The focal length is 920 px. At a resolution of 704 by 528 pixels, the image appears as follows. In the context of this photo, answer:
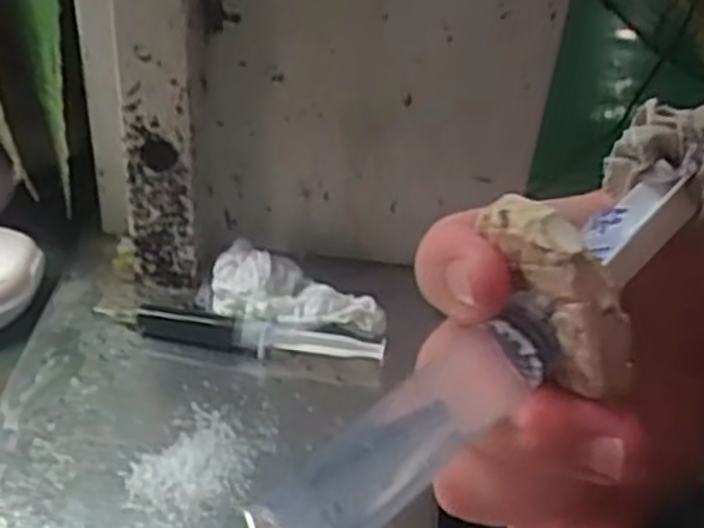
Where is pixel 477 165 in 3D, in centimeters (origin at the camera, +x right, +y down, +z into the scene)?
(7.5, -5.8, 54.4)

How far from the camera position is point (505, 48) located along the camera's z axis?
0.487 meters

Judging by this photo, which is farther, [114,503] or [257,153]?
[257,153]

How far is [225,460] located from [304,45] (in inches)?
8.94

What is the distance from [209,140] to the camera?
0.544m

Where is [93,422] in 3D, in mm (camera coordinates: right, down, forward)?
(-135, 83, 485)

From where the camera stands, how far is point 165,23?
18.04 inches

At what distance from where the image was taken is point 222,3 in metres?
0.487

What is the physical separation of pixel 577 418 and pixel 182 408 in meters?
0.352

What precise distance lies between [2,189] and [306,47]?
0.235 metres

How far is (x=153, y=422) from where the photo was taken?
48.9cm

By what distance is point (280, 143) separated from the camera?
0.542 metres

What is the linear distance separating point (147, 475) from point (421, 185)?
0.749ft

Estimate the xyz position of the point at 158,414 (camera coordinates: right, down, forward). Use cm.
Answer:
(-10.3, 8.0, 49.2)

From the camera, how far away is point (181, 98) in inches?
19.12

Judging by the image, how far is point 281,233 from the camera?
59.1 centimetres

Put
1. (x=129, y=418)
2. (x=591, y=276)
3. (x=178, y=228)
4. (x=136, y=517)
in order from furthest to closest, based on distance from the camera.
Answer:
(x=178, y=228) → (x=129, y=418) → (x=136, y=517) → (x=591, y=276)

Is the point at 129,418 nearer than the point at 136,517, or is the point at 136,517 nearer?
the point at 136,517

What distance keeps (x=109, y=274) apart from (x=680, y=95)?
0.802m

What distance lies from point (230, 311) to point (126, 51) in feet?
0.521

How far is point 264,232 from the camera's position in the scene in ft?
1.938

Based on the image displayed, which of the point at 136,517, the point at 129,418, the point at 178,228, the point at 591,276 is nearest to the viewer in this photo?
the point at 591,276

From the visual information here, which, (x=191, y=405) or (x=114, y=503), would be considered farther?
(x=191, y=405)
